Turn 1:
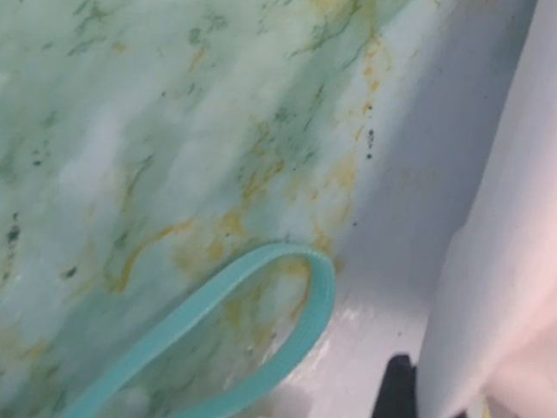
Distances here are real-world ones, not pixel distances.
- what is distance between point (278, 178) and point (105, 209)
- 3.1 cm
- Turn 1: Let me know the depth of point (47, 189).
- 11.6 cm
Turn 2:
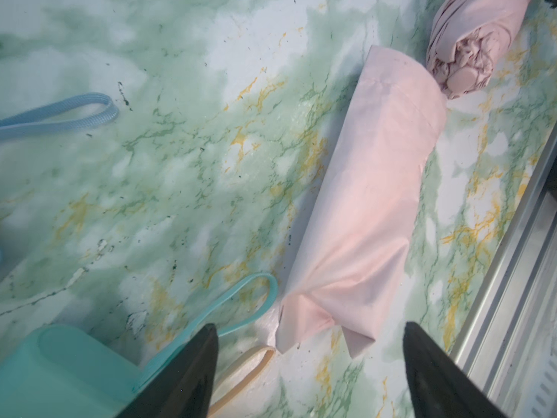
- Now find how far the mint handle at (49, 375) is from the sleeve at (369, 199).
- 15.2 cm
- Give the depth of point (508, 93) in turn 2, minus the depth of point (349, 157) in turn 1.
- 8.6 cm
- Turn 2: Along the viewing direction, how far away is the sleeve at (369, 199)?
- 13.8 cm
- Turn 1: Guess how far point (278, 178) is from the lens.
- 12.2 cm
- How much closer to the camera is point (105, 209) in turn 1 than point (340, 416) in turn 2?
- 5.3 cm
